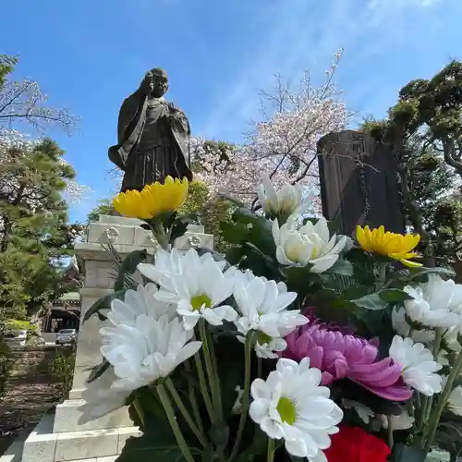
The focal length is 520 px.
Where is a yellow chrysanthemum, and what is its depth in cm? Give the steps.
Pixel: (152, 199)
Opposite edges: (115, 209), (187, 189)
Apparent size = sqrt((187 - 115)^2 + (209 - 189)^2) = 75 px
Real size ≈ 6.3 cm
Depth = focal length * real size / apparent size = 520 * 6.3 / 75 = 43.7 cm
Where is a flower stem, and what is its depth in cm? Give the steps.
Pixel: (214, 371)
Opposite edges: (202, 320), (222, 419)
Apparent size = sqrt((222 - 202)^2 + (419 - 320)^2) = 101 px
Real size ≈ 7.2 cm
Depth = focal length * real size / apparent size = 520 * 7.2 / 101 = 37.1 cm
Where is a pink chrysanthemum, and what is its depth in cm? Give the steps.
Pixel: (346, 359)
Opposite edges: (291, 333), (411, 392)
Apparent size = sqrt((411 - 291)^2 + (392 - 333)^2) = 134 px
Real size ≈ 9.6 cm
Depth = focal length * real size / apparent size = 520 * 9.6 / 134 = 37.3 cm
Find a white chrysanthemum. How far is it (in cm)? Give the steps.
Pixel: (296, 408)
Opposite edges: (273, 371), (324, 459)
Apparent size = sqrt((324 - 273)^2 + (459 - 371)^2) = 102 px
Real size ≈ 6.5 cm
Depth = focal length * real size / apparent size = 520 * 6.5 / 102 = 33.1 cm
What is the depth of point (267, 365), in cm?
40.6
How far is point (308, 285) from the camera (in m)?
0.423
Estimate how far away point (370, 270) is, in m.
0.478
